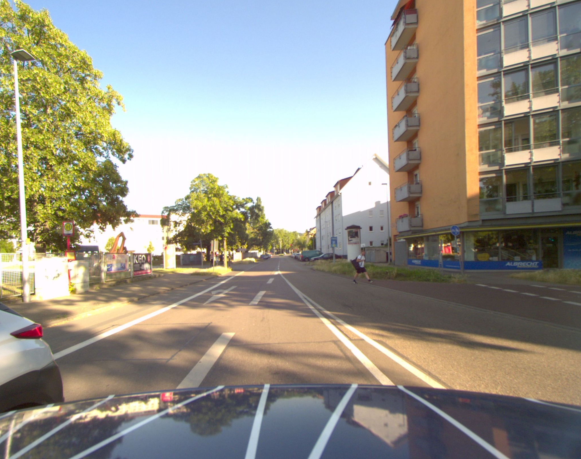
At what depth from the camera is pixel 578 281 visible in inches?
462

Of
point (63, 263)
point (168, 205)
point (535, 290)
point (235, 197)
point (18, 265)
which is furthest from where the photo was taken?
point (168, 205)

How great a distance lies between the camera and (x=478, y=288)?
37.6 feet

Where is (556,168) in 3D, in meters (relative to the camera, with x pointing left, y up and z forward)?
(-14.04, 3.10, 15.66)

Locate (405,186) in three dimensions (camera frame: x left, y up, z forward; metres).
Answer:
(-9.47, 3.47, 23.21)

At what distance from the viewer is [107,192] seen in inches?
532

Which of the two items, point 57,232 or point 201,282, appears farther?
point 201,282

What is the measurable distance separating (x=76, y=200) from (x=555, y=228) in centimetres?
2648

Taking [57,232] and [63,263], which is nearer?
[63,263]

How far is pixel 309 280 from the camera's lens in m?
16.1

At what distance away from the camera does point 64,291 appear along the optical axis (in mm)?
9505

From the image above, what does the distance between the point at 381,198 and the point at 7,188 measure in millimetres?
48347

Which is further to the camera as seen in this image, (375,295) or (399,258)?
(399,258)

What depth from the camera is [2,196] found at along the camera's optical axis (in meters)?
9.92

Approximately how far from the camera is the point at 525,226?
50.8 feet

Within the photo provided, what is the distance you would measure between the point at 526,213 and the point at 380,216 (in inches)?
1323

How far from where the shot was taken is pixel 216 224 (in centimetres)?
2796

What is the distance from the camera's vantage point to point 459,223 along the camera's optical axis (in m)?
18.0

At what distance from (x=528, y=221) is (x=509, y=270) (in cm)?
294

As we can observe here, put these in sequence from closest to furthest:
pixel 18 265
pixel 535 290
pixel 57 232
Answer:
pixel 18 265
pixel 535 290
pixel 57 232

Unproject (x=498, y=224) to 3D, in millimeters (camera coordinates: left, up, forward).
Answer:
(-11781, 168, 16179)

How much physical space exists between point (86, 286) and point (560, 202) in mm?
24066

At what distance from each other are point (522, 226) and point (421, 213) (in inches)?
294
